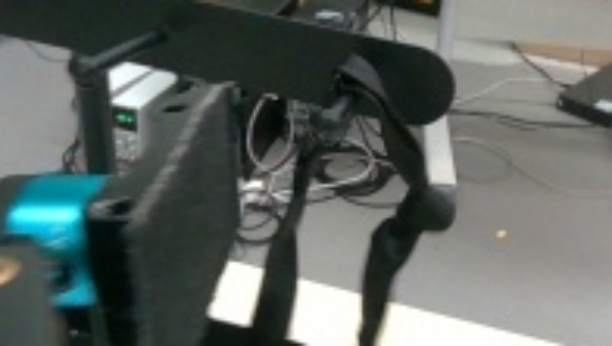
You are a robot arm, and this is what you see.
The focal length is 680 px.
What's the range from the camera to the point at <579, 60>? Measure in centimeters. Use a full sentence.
The camera sees the point at <579, 60> at a depth of 239.8 cm.
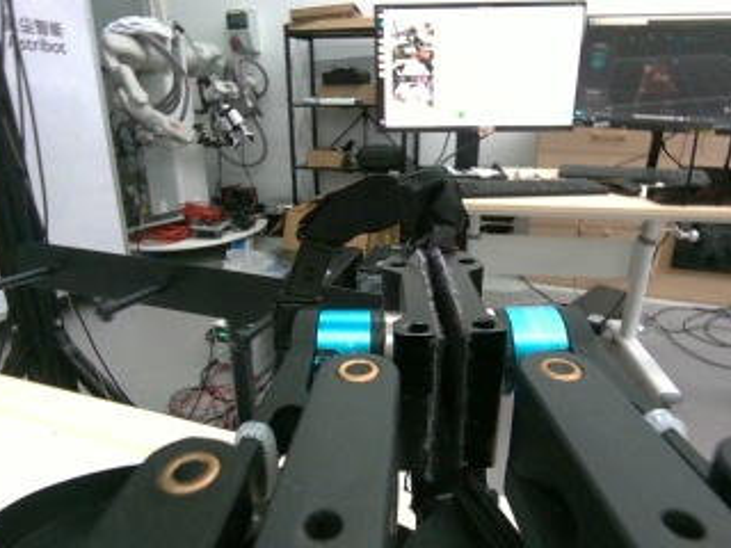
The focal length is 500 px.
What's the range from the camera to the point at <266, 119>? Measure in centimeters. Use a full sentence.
The camera sees the point at <266, 119> at a depth of 329.6 cm.
